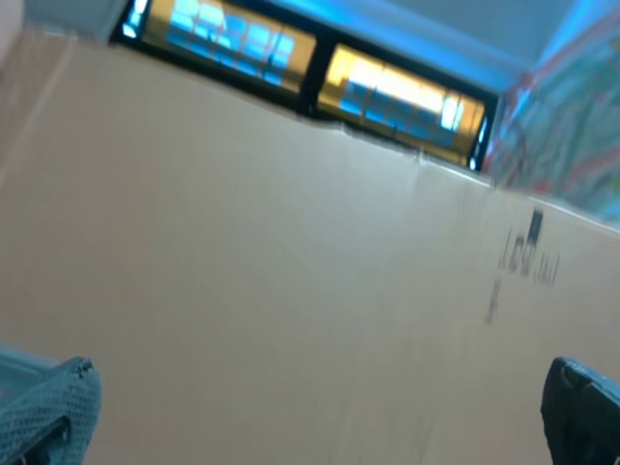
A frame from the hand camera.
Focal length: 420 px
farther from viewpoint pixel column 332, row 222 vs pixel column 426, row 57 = pixel column 426, row 57
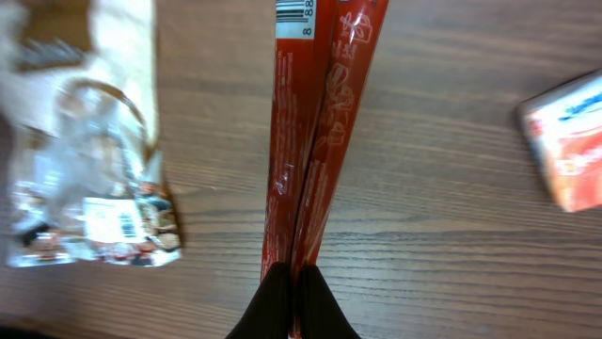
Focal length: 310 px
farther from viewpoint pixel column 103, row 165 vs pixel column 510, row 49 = pixel column 103, row 165
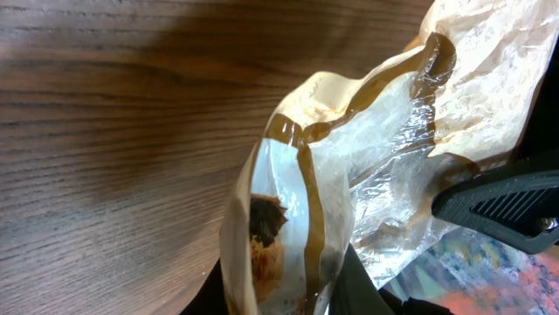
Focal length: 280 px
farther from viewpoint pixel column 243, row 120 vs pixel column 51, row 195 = pixel column 243, row 120
